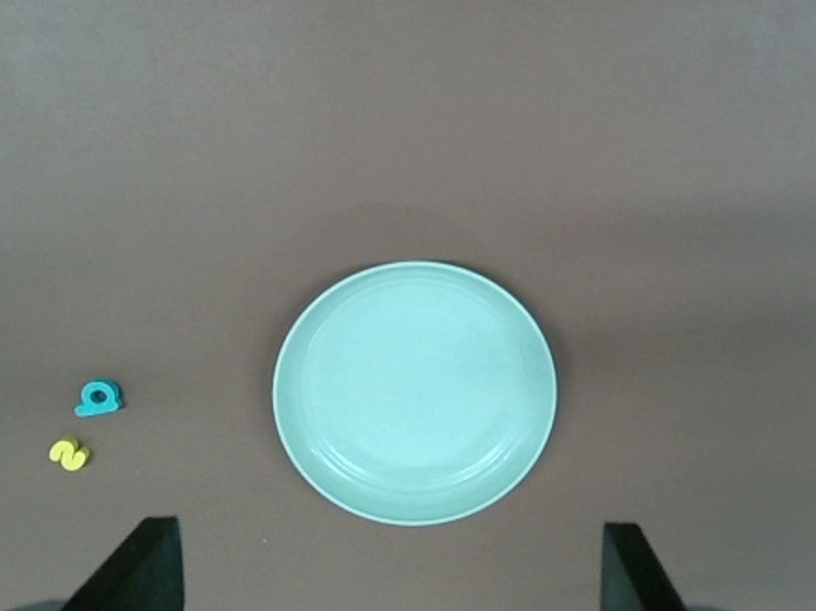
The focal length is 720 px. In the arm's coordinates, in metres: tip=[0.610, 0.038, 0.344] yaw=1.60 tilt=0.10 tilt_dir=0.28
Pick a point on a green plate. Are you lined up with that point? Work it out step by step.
Green plate: at (414, 392)
Spot straight below the gripper: (413, 268)
Gap right in the image ≈ -0.002 m
Gap up in the image ≈ -0.097 m
Image right, in the arm's axes = (cos(yaw), sin(yaw)) = (cos(1.60), sin(1.60)) = (-0.029, 1.000)
Image up, in the arm's axes = (-sin(yaw), cos(yaw)) = (-1.000, -0.029)
Move = gap right × image right + gap up × image up = -0.002 × (-0.029, 1.000) + (-0.097) × (-1.000, -0.029) = (0.097, 0.001) m
Goal = tip + move = (0.610, 0.038) + (0.097, 0.001) = (0.707, 0.039) m
Length of the move = √(0.097² + 0.001²) = 0.097 m
Lined up (within 0.02 m)? 0.097 ≥ 0.02, so no
